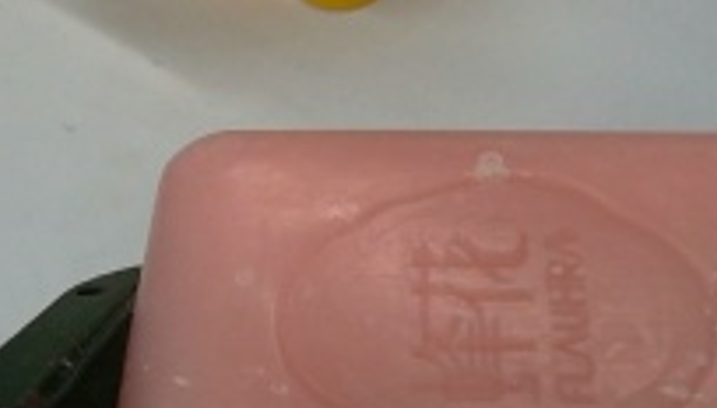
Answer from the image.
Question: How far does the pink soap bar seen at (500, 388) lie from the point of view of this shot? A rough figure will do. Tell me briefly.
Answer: 71 mm from the camera.

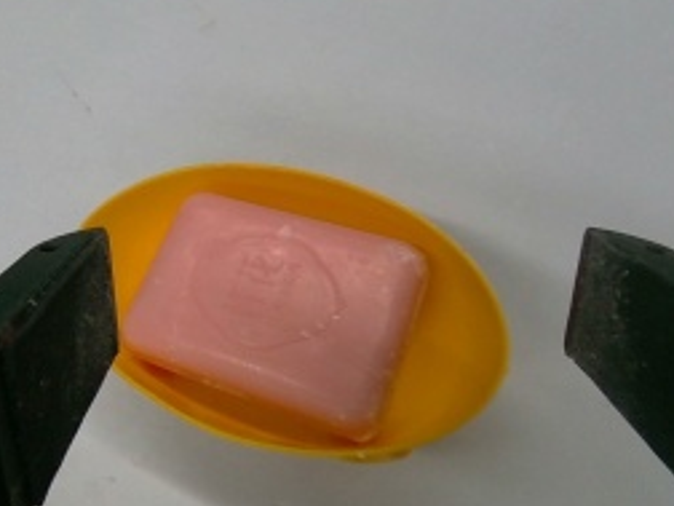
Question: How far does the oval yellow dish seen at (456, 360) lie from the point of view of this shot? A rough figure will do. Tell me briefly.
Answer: 157 mm from the camera.

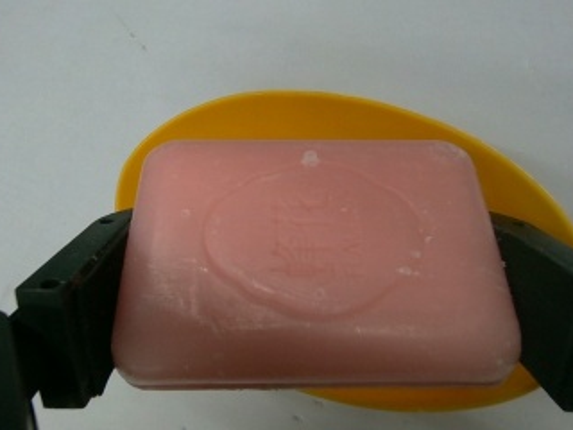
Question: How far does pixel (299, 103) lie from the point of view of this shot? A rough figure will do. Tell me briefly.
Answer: 114 mm from the camera.

